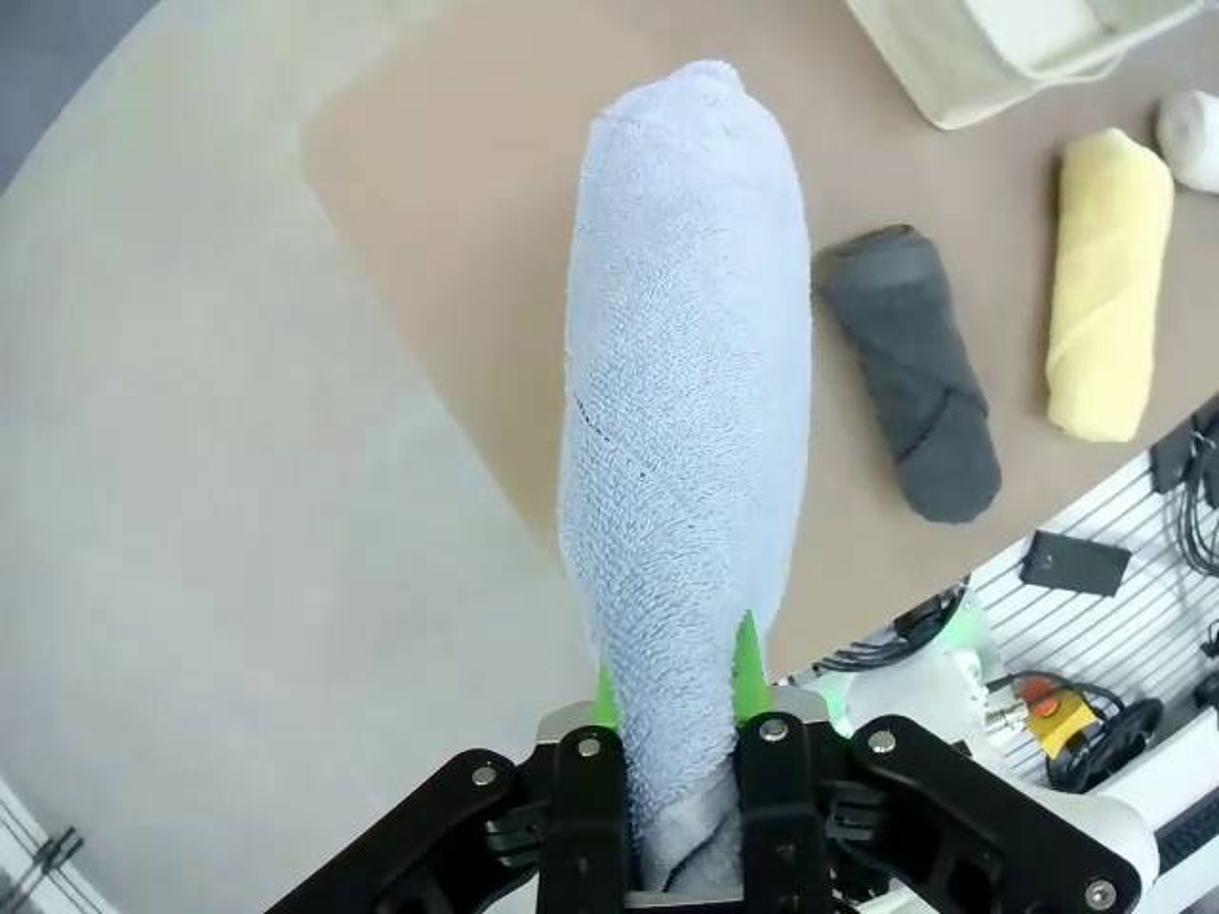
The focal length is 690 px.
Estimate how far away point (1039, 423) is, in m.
0.479
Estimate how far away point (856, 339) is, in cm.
41.8
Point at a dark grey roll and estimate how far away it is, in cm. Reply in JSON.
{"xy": [886, 290], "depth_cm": 39.4}
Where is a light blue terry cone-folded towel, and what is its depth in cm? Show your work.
Position in the image: (688, 280)
Edge pixels: (562, 471), (802, 480)
Apparent size = √((802 - 562)² + (480 - 471)²) = 240 px
Real size ≈ 5.4 cm
Depth = focal length · real size / apparent size = 690 · 5.4 / 240 = 15.5 cm
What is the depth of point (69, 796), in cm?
201.2
